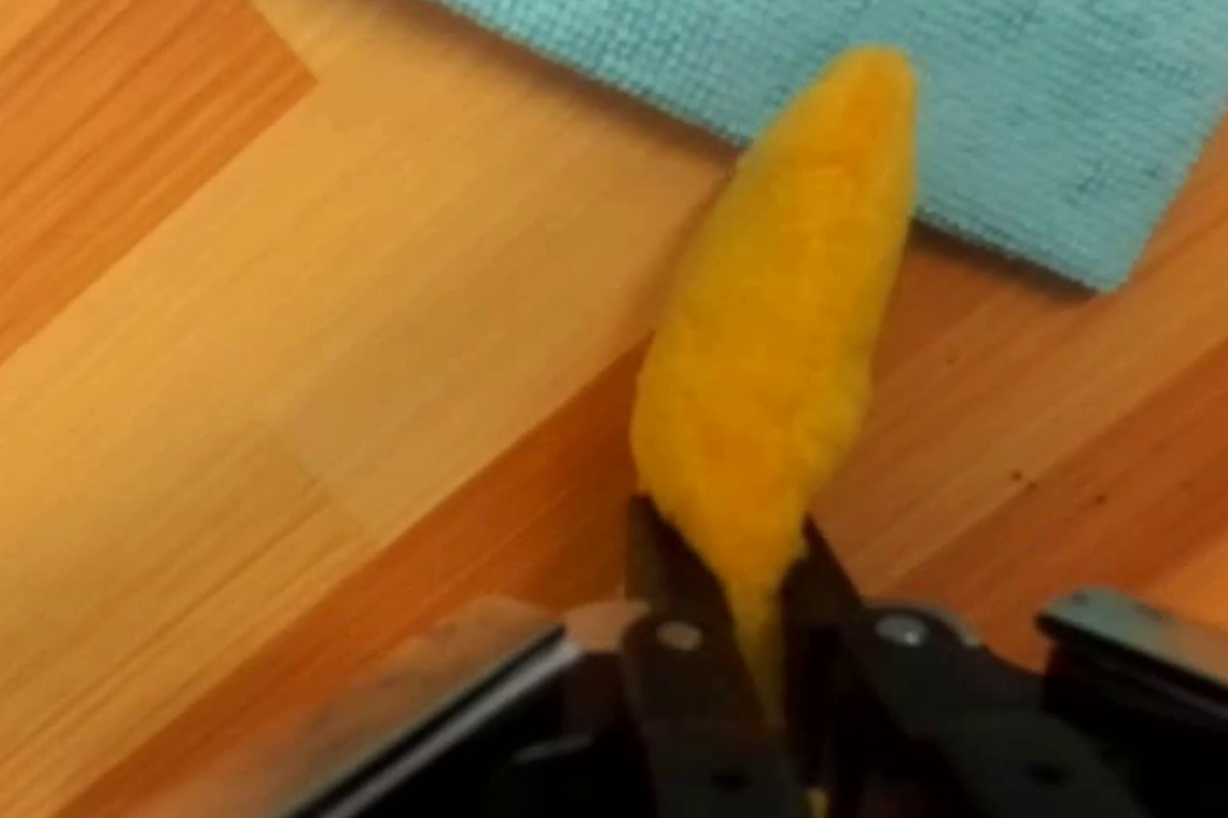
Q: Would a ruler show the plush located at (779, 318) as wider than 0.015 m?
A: yes
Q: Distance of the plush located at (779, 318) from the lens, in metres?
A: ~0.149 m
